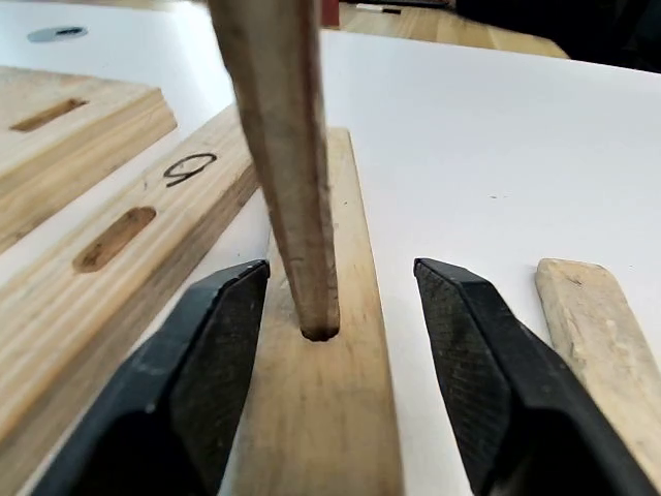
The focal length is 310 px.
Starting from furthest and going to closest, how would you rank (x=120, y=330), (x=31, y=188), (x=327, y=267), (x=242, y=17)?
(x=31, y=188) > (x=120, y=330) > (x=327, y=267) > (x=242, y=17)

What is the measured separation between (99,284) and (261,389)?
66mm

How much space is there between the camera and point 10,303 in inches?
3.74

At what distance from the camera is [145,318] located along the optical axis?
0.109m

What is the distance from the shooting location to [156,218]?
0.414 feet

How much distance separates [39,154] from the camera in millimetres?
140

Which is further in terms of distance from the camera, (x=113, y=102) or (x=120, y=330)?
(x=113, y=102)

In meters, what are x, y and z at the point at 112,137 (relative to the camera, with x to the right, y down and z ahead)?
(-0.121, -0.064, 0.168)

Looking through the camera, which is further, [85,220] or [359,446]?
[85,220]

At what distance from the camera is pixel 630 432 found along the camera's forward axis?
8.5 centimetres

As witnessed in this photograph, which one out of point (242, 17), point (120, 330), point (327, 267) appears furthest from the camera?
point (120, 330)

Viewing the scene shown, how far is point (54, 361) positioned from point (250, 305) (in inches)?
2.16

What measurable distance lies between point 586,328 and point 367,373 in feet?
0.266

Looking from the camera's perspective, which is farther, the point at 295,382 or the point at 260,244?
the point at 260,244

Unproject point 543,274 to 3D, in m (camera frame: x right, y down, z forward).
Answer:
(0.083, 0.007, 0.128)

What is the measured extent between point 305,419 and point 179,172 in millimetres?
128

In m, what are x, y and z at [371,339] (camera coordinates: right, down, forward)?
(0.010, 0.024, 0.090)

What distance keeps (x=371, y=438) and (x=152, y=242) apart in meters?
0.101

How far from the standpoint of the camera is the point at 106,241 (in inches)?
4.55

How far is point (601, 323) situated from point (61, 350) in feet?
0.556

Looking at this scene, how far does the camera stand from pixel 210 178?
14.8 cm

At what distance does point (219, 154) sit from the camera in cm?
16.3

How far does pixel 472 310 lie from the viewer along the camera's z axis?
66 millimetres
